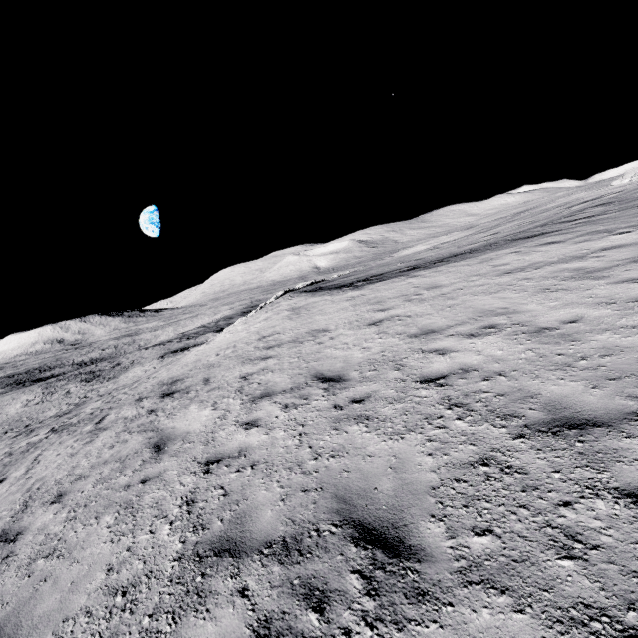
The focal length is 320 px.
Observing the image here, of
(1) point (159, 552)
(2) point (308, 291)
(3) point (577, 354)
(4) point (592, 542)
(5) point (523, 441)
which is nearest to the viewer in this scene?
(4) point (592, 542)

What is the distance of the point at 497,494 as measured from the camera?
3049 millimetres

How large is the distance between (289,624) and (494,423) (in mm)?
3057

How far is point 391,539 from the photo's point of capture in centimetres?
297

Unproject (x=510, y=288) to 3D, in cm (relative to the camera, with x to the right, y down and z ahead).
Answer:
(504, -80, 838)

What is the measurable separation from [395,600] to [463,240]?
2730cm

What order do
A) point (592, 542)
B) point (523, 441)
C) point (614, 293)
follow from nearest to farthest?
point (592, 542), point (523, 441), point (614, 293)

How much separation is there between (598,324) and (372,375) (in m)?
3.97

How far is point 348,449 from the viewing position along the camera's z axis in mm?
4551

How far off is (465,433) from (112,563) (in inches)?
185

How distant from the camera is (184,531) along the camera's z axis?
13.3ft

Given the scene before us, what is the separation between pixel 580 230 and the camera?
1127cm

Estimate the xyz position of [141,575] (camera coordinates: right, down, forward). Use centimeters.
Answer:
(-200, 289, 359)

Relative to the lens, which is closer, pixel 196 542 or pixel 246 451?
pixel 196 542

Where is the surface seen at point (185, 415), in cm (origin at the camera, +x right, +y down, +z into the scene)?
(-362, 262, 868)

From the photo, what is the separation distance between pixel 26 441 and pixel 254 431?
1960 cm

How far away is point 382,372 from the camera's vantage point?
6.54 meters

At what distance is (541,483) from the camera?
3.00m

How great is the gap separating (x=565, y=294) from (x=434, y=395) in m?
4.34

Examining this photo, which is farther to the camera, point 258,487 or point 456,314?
point 456,314

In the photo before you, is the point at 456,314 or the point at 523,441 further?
the point at 456,314

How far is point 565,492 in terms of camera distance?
2.84 meters

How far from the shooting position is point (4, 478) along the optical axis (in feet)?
32.9
